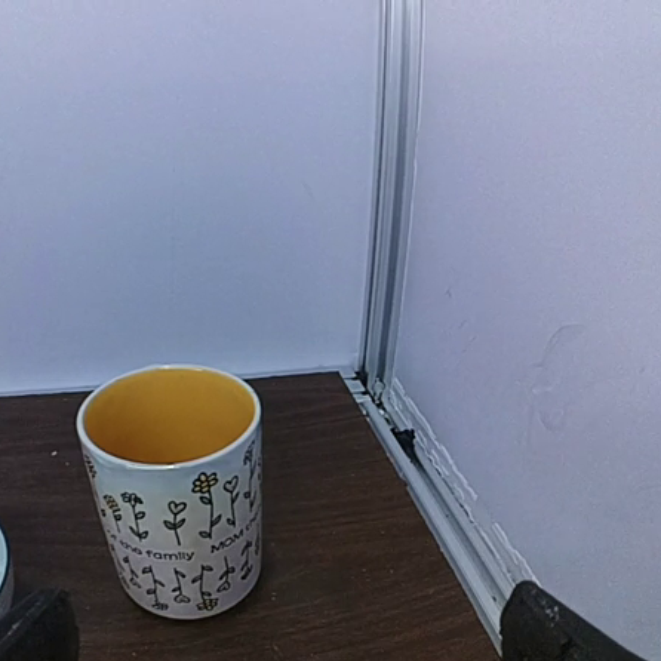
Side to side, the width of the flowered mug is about 7.8 cm.
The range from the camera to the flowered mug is 27.6 cm.
